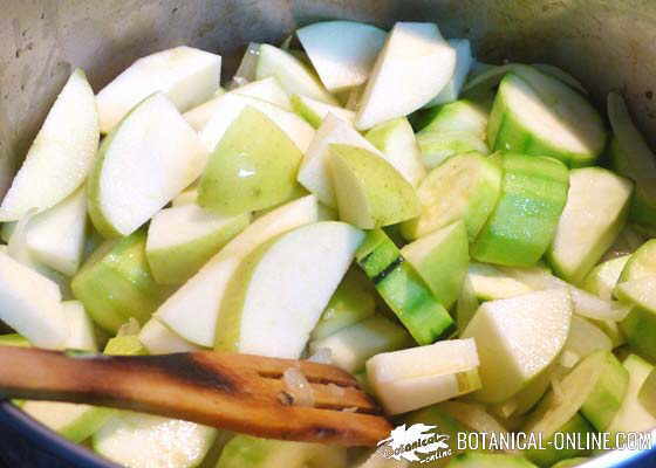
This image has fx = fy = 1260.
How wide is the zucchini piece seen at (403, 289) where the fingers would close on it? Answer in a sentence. A grasp on the zucchini piece seen at (403, 289) requires a jaw opening of about 1.3 cm.
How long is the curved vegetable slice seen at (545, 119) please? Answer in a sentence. Measured along its longest side, the curved vegetable slice seen at (545, 119) is about 4.3 cm.
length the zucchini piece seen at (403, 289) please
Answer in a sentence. The actual length of the zucchini piece seen at (403, 289) is close to 3.9 cm.
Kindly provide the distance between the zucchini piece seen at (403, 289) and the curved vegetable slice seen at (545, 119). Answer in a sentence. distance from the zucchini piece seen at (403, 289) to the curved vegetable slice seen at (545, 119) is roughly 10.2 cm
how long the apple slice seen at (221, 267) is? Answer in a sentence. The estimate for the length of the apple slice seen at (221, 267) is 5.9 cm.
